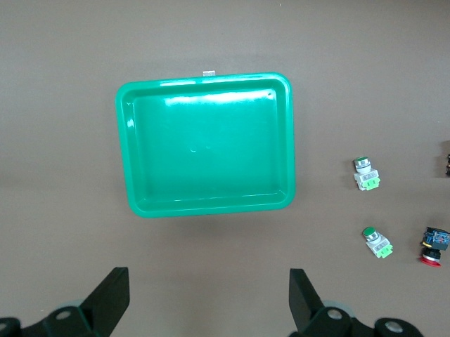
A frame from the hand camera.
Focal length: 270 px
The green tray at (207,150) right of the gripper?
Nope

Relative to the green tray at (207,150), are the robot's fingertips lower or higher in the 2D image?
Lower

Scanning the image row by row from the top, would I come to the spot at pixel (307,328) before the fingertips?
Nope

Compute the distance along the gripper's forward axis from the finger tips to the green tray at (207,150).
Approx. 39.6cm

